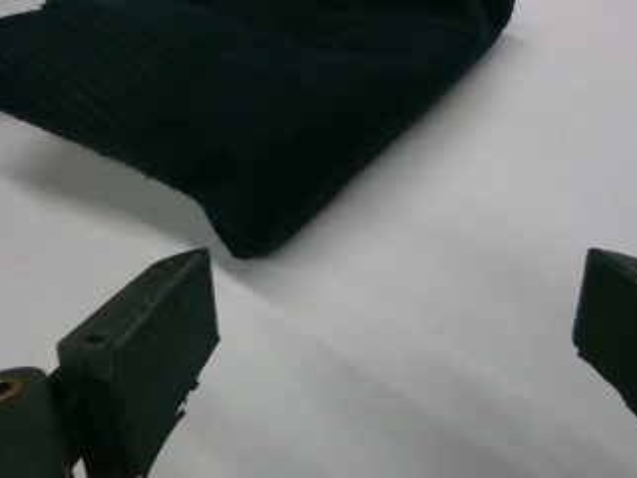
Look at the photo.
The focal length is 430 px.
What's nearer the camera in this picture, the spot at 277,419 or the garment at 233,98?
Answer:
The spot at 277,419.
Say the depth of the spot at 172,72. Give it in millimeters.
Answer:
Around 166 mm.
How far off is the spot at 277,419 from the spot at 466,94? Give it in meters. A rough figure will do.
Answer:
Around 0.18 m.
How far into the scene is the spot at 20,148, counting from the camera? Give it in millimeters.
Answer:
Around 212 mm.
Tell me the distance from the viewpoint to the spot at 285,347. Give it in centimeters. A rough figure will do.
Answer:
Around 14 cm.
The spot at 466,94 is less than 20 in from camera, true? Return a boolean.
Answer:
True
